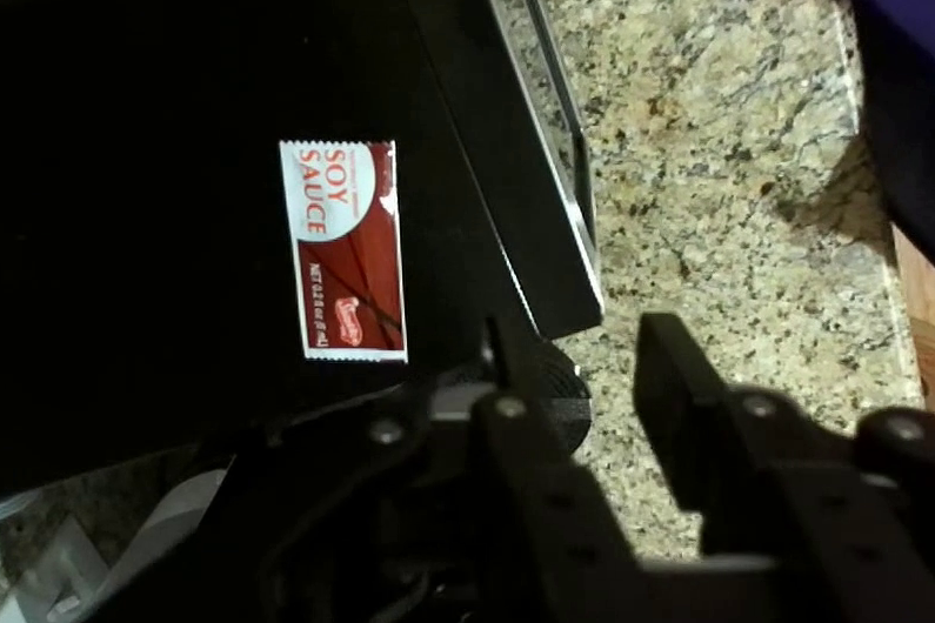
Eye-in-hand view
The flat red-and-white soy sauce packet at (352,283) is approximately 4 cm in width.
The camera's distance to the microwave at (144,136) comes out to 33 cm.
